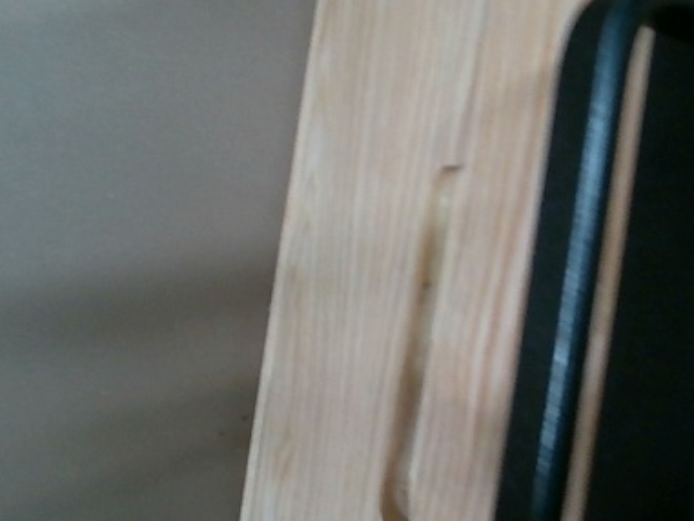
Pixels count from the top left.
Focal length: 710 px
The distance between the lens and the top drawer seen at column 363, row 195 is 28 cm.
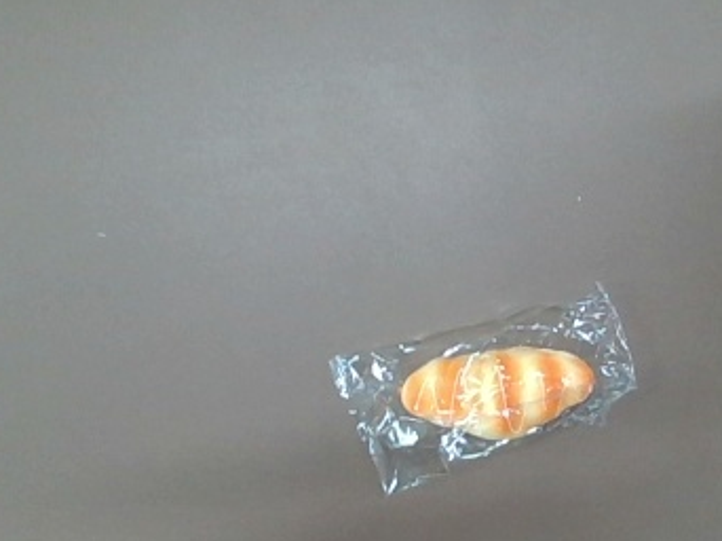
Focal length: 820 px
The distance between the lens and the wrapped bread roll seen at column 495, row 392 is 55 cm.
